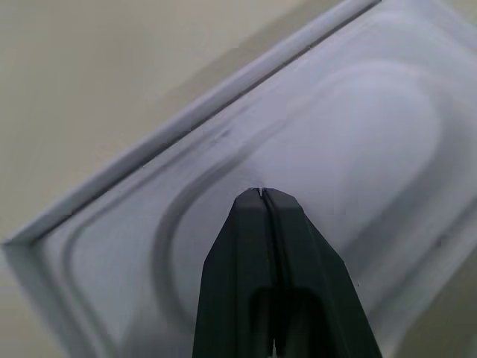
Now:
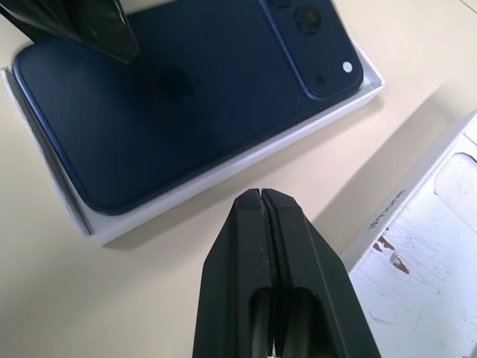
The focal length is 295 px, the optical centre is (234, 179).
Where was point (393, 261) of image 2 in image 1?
out of view
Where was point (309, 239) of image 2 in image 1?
on the gripper
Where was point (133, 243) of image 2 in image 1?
out of view
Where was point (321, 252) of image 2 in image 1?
on the gripper
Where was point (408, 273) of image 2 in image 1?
out of view
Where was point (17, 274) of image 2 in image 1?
out of view
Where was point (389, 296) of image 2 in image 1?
out of view
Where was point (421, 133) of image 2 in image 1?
out of view
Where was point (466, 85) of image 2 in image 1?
out of view
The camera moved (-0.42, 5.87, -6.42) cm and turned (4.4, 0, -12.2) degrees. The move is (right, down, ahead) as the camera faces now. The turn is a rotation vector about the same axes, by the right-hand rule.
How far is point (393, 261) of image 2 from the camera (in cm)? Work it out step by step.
In image 1: out of view, so can't triangulate
Estimated depth ≈ 14.1 cm
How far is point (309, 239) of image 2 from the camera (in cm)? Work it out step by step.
In image 1: it moves with the camera, so can't triangulate
Estimated depth ≈ 6.9 cm
